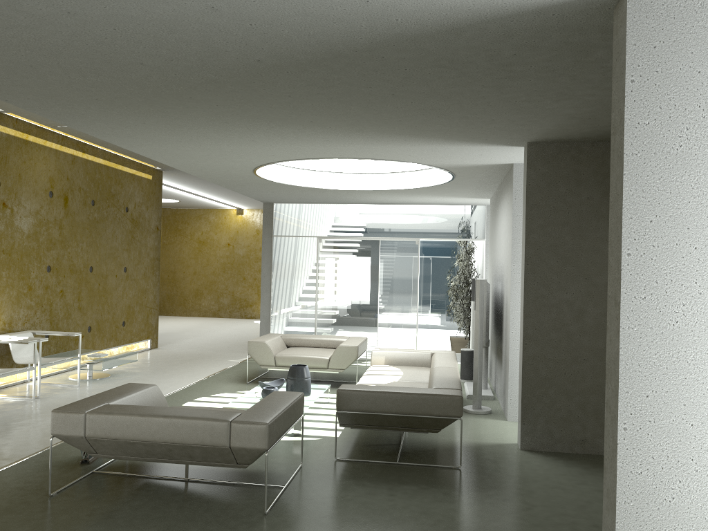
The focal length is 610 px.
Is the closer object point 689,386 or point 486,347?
point 689,386

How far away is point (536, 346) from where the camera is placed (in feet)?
17.6

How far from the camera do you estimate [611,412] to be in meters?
2.56

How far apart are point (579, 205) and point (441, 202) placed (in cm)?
498

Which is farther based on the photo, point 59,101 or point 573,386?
point 573,386

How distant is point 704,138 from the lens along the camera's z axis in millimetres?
2431

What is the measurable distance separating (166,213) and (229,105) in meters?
15.1

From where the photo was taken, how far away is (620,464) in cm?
246

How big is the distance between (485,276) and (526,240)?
5034 millimetres

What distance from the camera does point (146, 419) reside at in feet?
12.8

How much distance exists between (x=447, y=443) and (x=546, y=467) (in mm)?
925

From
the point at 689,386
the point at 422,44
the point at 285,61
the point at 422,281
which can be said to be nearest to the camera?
the point at 689,386

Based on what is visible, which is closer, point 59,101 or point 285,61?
point 285,61

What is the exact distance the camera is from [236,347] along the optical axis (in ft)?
38.6

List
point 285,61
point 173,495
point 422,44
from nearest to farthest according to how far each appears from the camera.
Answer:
point 422,44
point 285,61
point 173,495

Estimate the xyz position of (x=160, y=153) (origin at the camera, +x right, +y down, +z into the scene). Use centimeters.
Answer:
(-202, -116, 640)

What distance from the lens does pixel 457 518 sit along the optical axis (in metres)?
3.84

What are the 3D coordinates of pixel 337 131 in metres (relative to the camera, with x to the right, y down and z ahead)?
(-0.14, -1.13, 5.14)

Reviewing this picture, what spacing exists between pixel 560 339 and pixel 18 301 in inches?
252

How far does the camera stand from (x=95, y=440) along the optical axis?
3.99 meters

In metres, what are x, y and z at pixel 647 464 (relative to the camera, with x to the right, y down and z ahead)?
(1.17, 0.80, 2.45)

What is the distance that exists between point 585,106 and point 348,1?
224cm

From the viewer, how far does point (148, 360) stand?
389 inches
